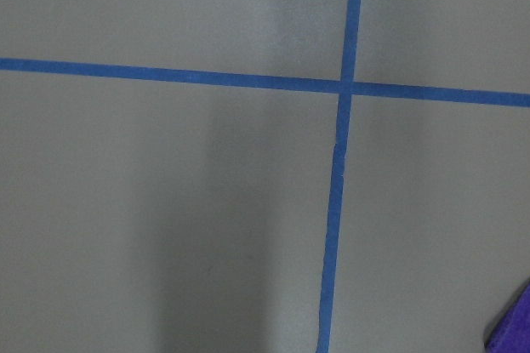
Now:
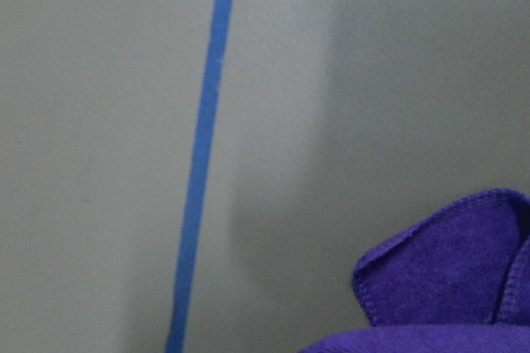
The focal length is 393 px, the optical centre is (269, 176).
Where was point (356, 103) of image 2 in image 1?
[437, 180]
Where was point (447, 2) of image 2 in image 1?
[493, 111]
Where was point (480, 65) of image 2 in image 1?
[516, 152]
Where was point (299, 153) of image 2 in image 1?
[400, 216]
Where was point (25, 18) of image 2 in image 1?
[191, 128]
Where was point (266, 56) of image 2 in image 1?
[373, 151]
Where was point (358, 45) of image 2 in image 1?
[436, 142]
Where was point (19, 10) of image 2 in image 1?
[185, 122]
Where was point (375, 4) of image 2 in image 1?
[445, 114]
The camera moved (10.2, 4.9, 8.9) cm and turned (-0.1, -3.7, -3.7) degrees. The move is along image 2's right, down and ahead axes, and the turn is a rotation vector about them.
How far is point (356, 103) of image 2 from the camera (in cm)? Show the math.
Same point in image 1: (437, 180)
Lens distortion: small
Without the rotation = (437, 180) rotated by (0.1, 3.7, 3.7) degrees = (467, 191)
Parallax in x = 467 − 356 = 111 px
Pixels from centre = 467 − 269 = 198 px
Depth = (focal length × move right − pixels from centre × move ahead) / parallax = (393 × 10.2 − 198 × 8.9) / 111 = (4008.6 − 1762.2) / 111 = 2246.4 / 111 = 20.2 cm
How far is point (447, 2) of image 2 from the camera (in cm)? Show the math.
Same point in image 1: (493, 111)
Lens distortion: small
Without the rotation = (493, 111) rotated by (0.1, 3.7, 3.7) degrees = (532, 124)
Parallax in y = 124 − 2 = 122 px
Pixels from centre = 124 − 176 = -52 px
Depth = (focal length × move down − pixels from centre × move ahead) / parallax = (393 × 4.9 − (-52) × 8.9) / 122 = (1925.7 − (-462.8)) / 122 = 2388.5 / 122 = 19.6 cm
